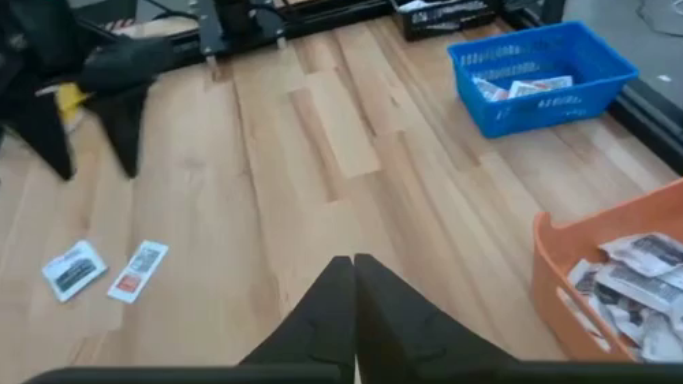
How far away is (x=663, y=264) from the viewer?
345 millimetres

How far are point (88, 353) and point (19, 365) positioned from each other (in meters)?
0.062

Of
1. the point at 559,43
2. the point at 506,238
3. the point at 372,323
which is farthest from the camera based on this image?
the point at 559,43

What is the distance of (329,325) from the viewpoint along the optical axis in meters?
0.068

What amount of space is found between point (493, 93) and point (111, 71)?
1.324ft

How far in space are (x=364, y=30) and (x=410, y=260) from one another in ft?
1.326

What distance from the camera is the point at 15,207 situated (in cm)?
48.9

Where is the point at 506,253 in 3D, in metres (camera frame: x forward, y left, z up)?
(0.390, -0.141, -0.053)

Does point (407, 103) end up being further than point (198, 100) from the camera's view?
No

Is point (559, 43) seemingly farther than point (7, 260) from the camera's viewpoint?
Yes

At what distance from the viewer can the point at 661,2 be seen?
2.222 meters

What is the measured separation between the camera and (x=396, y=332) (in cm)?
6.7

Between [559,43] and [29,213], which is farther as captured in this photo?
[559,43]

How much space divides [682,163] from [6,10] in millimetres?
550

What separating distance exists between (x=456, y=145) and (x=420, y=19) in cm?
22.1

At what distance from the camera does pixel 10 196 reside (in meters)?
0.502

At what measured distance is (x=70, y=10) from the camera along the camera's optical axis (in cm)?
28.9

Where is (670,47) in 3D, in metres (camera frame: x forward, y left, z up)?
(1.972, -1.394, 0.615)

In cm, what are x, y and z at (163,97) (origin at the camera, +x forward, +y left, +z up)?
(60.6, 25.1, 13.2)

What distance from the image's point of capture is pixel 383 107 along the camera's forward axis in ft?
1.770

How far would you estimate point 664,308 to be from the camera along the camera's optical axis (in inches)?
12.67

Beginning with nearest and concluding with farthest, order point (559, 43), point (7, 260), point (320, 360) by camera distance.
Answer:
point (320, 360) < point (7, 260) < point (559, 43)

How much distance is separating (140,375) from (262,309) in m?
0.356
